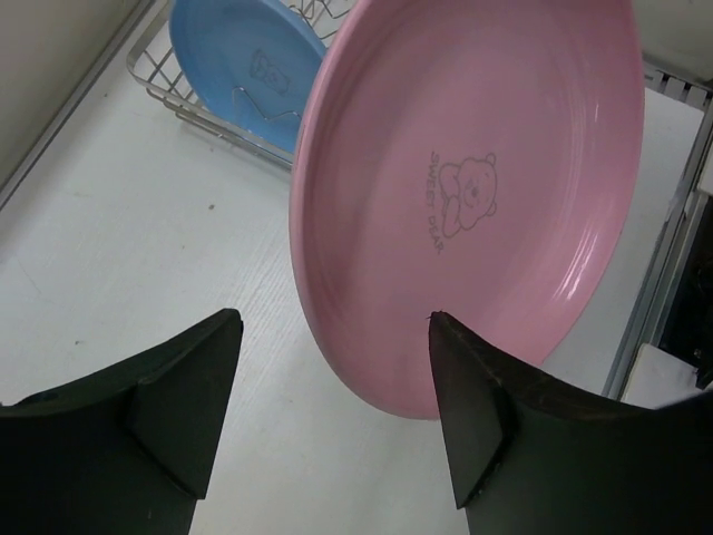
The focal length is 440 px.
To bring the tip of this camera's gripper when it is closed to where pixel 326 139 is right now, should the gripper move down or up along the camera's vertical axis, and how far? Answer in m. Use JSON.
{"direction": "up", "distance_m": 0.061}

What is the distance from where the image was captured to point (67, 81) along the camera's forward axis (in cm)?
52.9

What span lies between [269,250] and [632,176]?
1.179ft

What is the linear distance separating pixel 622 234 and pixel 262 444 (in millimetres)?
466

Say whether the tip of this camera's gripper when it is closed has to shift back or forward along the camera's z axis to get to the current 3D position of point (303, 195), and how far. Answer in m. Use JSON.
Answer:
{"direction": "back", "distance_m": 0.018}

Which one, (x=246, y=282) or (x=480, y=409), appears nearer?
(x=480, y=409)

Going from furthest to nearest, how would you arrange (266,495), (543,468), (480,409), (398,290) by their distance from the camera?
(266,495)
(398,290)
(480,409)
(543,468)

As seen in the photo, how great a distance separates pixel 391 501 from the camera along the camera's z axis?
1.427ft

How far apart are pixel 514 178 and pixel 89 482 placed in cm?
20.3

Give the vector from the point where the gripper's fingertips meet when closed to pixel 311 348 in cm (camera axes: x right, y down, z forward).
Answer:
(-3.4, 6.5, 32.1)

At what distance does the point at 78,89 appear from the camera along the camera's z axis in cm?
53.5

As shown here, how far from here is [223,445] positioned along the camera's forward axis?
0.447 metres

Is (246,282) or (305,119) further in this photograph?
(246,282)

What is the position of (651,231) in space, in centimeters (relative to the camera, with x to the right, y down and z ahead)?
(35.5, -4.7, 50.6)

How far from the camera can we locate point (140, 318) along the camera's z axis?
0.474 metres

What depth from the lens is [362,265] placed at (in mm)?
177

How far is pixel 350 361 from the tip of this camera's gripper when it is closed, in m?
0.027

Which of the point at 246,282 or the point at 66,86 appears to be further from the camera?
the point at 66,86

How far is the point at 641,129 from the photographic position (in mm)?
214

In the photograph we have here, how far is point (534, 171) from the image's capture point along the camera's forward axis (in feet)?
0.710

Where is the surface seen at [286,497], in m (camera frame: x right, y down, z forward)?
(-0.062, 0.227, 0.437)

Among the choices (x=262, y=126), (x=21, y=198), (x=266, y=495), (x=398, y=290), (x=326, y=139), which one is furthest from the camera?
(x=21, y=198)

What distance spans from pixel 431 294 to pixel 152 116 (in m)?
0.472

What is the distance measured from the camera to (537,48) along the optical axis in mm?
192

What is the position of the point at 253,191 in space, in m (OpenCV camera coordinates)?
(-0.110, -0.094, 0.509)

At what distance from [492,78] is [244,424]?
396 mm

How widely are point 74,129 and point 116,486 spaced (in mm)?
574
